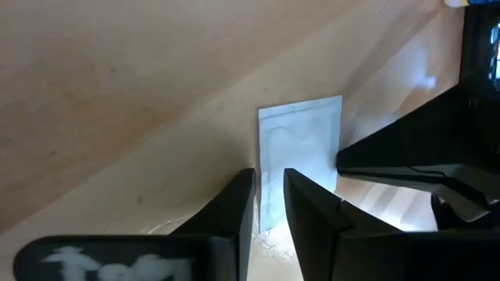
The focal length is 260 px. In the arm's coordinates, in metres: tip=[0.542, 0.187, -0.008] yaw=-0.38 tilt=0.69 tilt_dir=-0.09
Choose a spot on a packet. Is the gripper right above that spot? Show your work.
Packet: at (301, 148)
Going straight down, the gripper lands at: (264, 179)
Error right in the image ≈ 0.025 m
Error up in the image ≈ 0.011 m
Image right, in the arm's axes = (cos(yaw), sin(yaw)) = (cos(-0.38), sin(-0.38)) = (0.929, -0.371)
Image up, in the arm's axes = (-sin(yaw), cos(yaw)) = (0.371, 0.929)
Move = error right * image right + error up * image up = 0.025 * (0.929, -0.371) + 0.011 * (0.371, 0.929) = (0.027, 0.001) m
New position = tip + move = (0.542, 0.187) + (0.027, 0.001) = (0.569, 0.188) m
Length of the move = sqrt(0.027^2 + 0.001^2) = 0.027 m
Lined up (within 0.02 m)? 0.027 >= 0.02, so no
